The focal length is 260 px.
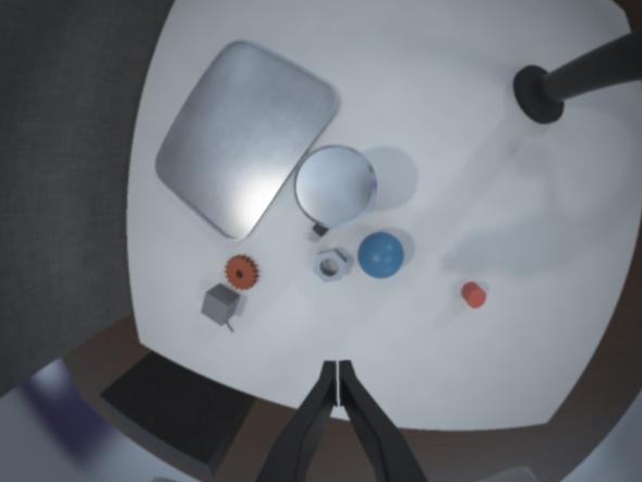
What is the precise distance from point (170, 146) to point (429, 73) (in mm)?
402

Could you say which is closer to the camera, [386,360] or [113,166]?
[386,360]

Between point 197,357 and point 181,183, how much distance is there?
1.079 ft

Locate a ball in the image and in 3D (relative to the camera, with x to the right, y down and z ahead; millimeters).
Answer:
[380, 255], at (65, 16, 274)

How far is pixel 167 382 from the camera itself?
1.078 meters

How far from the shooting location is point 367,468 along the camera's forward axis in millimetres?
1683

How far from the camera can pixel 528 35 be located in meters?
0.213

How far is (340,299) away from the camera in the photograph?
1.160 ft

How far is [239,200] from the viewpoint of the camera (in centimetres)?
34.7

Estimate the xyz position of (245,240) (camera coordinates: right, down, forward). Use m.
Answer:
(-0.109, -0.001, 0.361)

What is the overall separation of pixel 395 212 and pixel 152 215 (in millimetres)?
400

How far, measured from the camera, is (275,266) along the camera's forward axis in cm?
36.1

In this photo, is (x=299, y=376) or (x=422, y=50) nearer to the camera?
(x=422, y=50)

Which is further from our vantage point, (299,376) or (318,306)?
(299,376)

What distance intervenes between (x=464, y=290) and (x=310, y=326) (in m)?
0.230

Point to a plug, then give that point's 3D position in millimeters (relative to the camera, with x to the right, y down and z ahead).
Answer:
(316, 233), at (-6, -9, 328)

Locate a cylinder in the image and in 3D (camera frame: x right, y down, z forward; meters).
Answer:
(473, 294), at (0.199, 0.071, 0.290)

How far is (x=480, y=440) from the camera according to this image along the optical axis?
4.692 ft

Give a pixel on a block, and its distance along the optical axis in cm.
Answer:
(219, 303), 34.5 cm

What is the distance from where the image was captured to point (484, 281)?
311mm

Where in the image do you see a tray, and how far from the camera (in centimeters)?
[243,135], 32.7 centimeters

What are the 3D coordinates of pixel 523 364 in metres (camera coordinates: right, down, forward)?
(0.362, 0.223, 0.322)

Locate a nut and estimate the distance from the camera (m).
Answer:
[326, 273], 0.337 m
